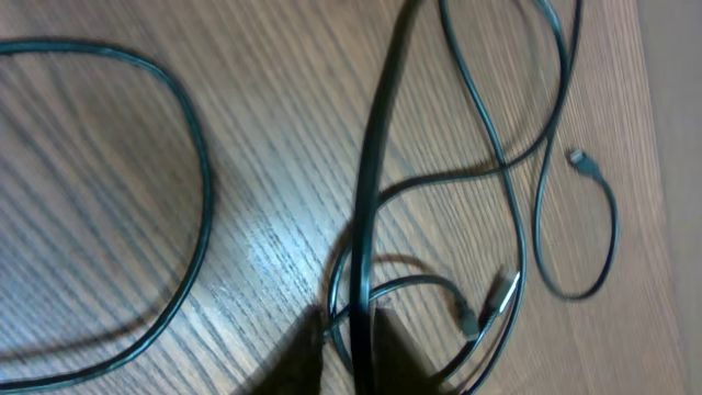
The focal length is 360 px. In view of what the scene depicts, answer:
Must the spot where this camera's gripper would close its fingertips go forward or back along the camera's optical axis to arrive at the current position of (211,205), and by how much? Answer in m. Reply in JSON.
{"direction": "forward", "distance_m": 0.059}

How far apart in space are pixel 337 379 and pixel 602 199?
0.260 metres

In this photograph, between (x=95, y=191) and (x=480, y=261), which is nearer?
(x=95, y=191)

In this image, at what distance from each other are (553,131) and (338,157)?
0.562ft

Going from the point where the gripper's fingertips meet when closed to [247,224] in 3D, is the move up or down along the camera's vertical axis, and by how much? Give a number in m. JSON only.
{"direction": "up", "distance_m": 0.022}

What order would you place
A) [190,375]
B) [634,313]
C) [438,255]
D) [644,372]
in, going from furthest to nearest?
1. [644,372]
2. [634,313]
3. [438,255]
4. [190,375]

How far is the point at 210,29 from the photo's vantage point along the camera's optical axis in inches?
5.81

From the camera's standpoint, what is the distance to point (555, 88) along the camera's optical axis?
9.91 inches

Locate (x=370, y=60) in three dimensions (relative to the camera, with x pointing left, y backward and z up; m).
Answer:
(-0.009, -0.183, 0.071)

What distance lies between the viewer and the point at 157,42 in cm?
14.0

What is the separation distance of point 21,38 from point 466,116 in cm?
20.7

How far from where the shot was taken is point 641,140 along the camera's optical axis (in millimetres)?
313

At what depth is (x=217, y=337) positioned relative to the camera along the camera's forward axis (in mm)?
164

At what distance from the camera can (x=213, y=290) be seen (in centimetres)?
16.1

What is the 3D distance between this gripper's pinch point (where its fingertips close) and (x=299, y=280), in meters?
0.088

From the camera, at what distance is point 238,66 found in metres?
0.155

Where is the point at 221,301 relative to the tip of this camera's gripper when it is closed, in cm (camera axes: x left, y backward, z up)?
(5.9, -6.7, -1.3)

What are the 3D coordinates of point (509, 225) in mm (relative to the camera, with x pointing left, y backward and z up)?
(-109, -247, -19)

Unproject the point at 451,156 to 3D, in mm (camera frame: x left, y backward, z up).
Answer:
(-60, -215, 25)

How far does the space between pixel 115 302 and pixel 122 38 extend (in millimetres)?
104

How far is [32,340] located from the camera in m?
0.133

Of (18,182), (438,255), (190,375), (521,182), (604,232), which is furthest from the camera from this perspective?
(604,232)

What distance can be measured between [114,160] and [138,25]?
5.3 cm

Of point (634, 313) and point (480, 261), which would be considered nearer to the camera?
point (480, 261)

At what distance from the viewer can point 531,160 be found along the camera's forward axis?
0.816 ft

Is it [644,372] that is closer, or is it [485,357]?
[485,357]

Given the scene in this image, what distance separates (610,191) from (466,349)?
18.4cm
